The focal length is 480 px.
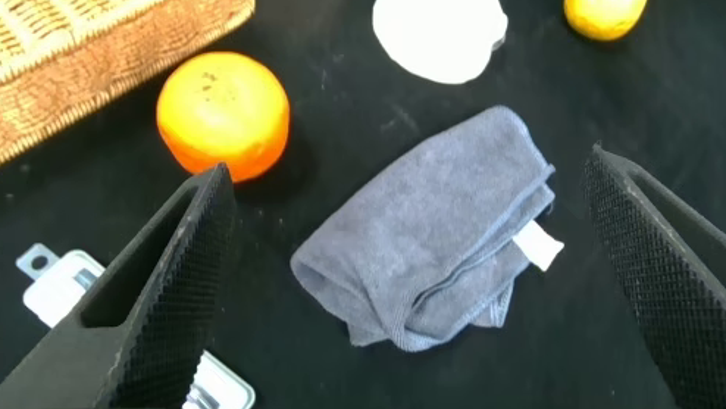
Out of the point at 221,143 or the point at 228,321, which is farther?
the point at 228,321

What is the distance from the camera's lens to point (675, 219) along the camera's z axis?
0.305ft

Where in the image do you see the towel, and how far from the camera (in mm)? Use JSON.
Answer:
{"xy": [432, 256], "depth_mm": 290}

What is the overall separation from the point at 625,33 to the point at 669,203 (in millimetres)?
439

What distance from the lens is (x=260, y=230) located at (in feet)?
0.943

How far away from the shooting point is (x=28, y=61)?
0.731ft

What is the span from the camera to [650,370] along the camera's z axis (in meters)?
0.329

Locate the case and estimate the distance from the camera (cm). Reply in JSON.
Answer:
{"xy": [56, 286], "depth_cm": 24.6}

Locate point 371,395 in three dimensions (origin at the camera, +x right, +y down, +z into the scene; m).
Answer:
(0.005, 0.108, 0.272)

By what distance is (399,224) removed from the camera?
0.293 meters

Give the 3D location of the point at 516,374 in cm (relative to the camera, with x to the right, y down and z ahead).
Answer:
(9.7, 10.7, 30.0)

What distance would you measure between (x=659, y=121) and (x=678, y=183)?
6.0 cm

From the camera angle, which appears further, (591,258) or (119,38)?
(591,258)

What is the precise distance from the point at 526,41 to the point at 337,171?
0.221 m

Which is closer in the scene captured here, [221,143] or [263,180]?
[221,143]

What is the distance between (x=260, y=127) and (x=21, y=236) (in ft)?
0.464

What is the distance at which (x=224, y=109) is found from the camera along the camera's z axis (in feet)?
0.778

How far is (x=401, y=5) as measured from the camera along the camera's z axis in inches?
14.50

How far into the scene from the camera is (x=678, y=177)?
40.3 cm
